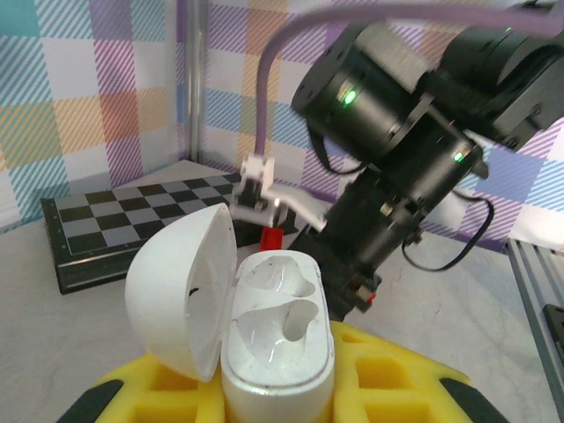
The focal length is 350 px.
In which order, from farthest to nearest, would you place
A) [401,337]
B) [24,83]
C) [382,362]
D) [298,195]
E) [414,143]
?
[24,83] → [401,337] → [298,195] → [414,143] → [382,362]

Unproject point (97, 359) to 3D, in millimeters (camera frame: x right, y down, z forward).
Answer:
(-174, 143, 332)

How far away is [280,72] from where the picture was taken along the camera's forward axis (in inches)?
29.12

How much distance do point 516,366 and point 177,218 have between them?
46.5 centimetres

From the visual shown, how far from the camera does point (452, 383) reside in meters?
0.059

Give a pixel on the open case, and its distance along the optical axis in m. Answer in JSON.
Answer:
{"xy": [278, 348], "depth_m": 0.062}

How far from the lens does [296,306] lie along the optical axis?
69 mm

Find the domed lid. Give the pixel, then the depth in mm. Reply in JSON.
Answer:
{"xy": [181, 291], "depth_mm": 52}

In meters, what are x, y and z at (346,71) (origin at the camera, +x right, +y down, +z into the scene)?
(0.038, -0.076, 0.186)

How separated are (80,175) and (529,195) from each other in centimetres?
81.9

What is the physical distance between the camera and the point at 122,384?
0.198 feet

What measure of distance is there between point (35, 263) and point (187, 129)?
502 mm

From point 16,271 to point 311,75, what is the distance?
433 mm

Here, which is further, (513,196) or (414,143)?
(513,196)

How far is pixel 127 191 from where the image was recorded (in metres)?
0.561

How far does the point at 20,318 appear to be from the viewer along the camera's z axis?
36.4 cm

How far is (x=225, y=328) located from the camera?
0.065 m

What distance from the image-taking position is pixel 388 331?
413 mm

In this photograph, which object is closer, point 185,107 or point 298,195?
point 298,195
